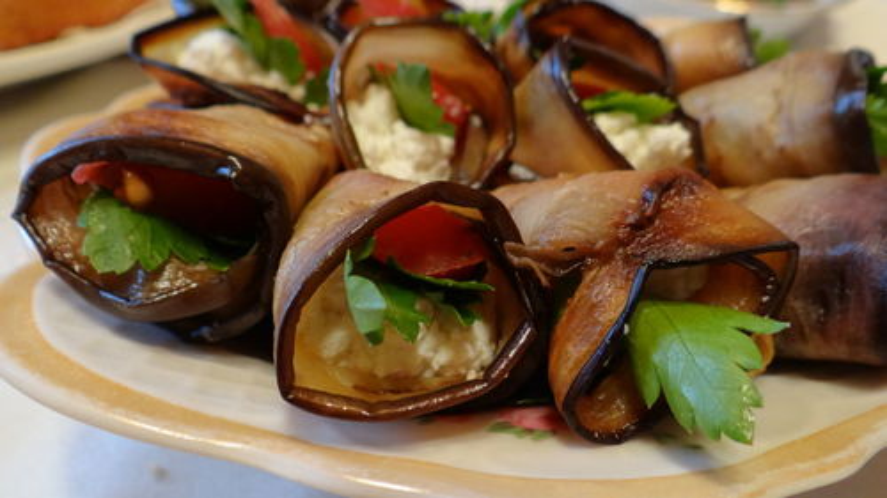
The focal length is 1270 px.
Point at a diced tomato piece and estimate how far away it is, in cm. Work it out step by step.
Location: (180, 197)
Endpoints: (77, 167), (254, 218)
Size in the image = sqrt((254 - 77)^2 + (218 - 167)^2) = 184 px
True size: about 3.5 cm
Distance = focal length * true size / size in the image = 1270 * 3.5 / 184 = 24.2 cm
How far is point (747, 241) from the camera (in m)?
0.208
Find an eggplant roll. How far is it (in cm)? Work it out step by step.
Location: (181, 192)
Endpoints: (29, 231), (330, 174)
Size in the image = sqrt((330 - 29)^2 + (231 - 174)^2) = 306 px
True size: about 5.6 cm
Distance = focal length * true size / size in the image = 1270 * 5.6 / 306 = 23.2 cm
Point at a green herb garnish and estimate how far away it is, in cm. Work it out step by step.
Location: (699, 364)
Endpoints: (639, 303), (753, 417)
Size in the image = sqrt((753 - 639)^2 + (417 - 303)^2) = 161 px
True size: about 2.5 cm
Distance = focal length * true size / size in the image = 1270 * 2.5 / 161 = 19.7 cm
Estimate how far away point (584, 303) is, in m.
0.211
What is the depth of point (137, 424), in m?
0.206
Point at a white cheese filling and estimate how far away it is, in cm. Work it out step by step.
Location: (394, 351)
Endpoints: (298, 332), (494, 357)
Size in the image = sqrt((494 - 298)^2 + (357 - 332)^2) = 198 px
True size: about 3.3 cm
Distance = focal length * true size / size in the image = 1270 * 3.3 / 198 = 21.2 cm
